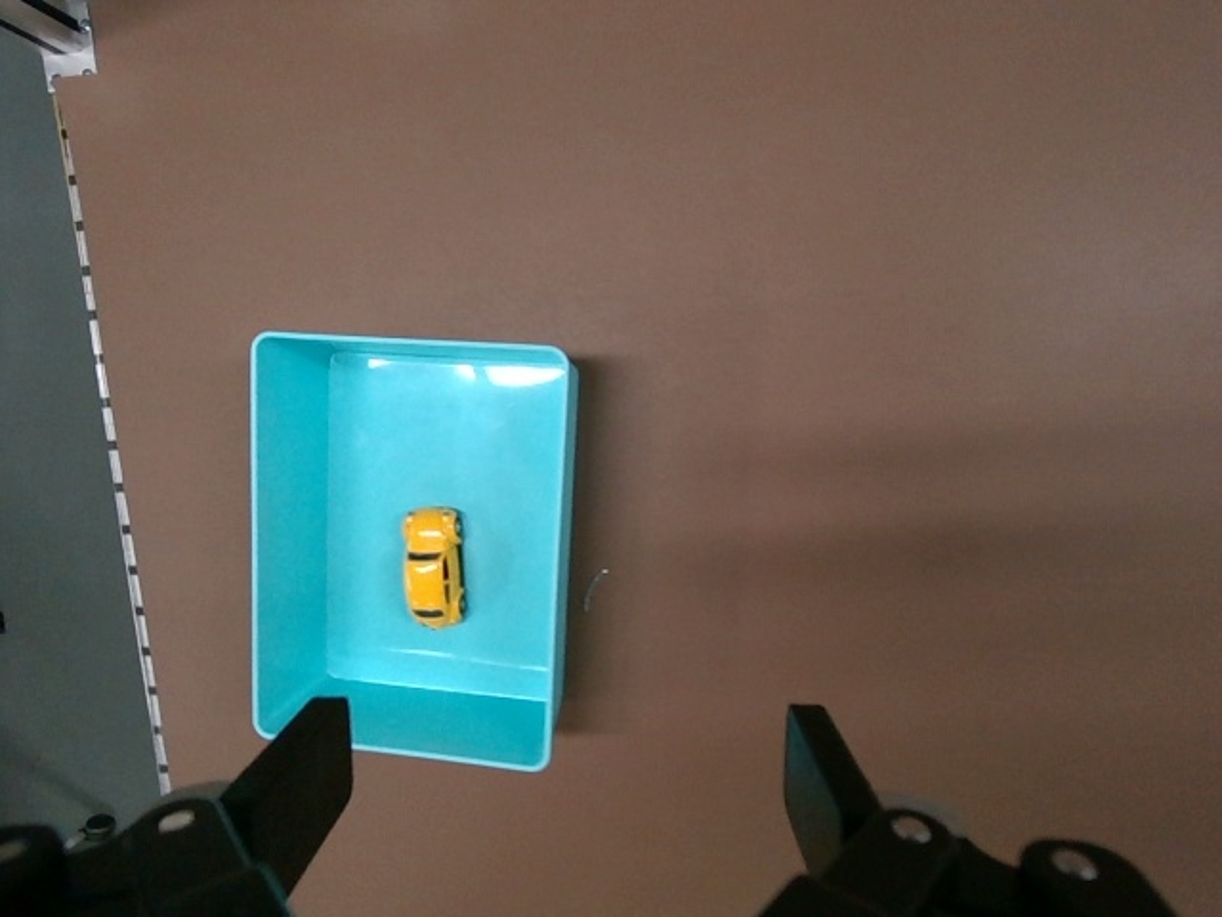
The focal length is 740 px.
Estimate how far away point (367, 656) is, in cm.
67.8
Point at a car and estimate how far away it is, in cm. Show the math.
Position in the image: (430, 526)
Endpoints: (430, 506), (436, 627)
Size in pixels = sqrt((436 - 430)**2 + (627 - 506)**2) = 121 px
Real size ~ 10.3 cm
Depth = focal length * real size / size in pixels = 740 * 10.3 / 121 = 63.0 cm
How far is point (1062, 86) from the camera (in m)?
0.561
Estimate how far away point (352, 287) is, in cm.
63.9
